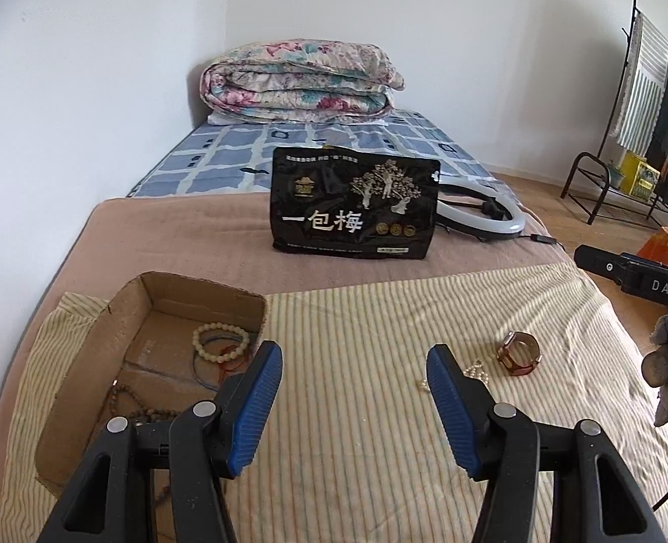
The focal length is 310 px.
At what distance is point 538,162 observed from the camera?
5.624 ft

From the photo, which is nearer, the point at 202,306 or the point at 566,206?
the point at 202,306

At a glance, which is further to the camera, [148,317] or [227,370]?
[148,317]

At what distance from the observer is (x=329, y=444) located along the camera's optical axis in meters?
0.250

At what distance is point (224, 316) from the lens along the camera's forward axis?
1.069ft

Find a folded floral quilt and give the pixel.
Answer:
(299, 77)

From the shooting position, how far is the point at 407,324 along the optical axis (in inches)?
14.29

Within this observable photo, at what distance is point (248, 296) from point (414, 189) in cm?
26.9

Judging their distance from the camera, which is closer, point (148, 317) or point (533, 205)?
point (148, 317)

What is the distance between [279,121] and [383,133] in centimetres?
37.9

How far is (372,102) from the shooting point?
1039 millimetres

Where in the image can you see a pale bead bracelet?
[220,337]

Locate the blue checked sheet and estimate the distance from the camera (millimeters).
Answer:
(231, 153), 783 millimeters

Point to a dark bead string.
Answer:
(128,400)

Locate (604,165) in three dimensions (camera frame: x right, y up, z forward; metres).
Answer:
(1.548, 0.619, 1.207)

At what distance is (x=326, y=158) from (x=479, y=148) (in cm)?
165.4

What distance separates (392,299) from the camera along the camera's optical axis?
392mm

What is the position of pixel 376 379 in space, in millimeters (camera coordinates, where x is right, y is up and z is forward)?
(42, -111, 304)

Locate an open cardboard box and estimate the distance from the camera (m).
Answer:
(149, 314), 0.328 m

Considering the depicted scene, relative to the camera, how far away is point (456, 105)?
1.467 metres

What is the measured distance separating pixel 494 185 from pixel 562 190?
5.159ft

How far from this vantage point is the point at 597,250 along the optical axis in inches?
6.57
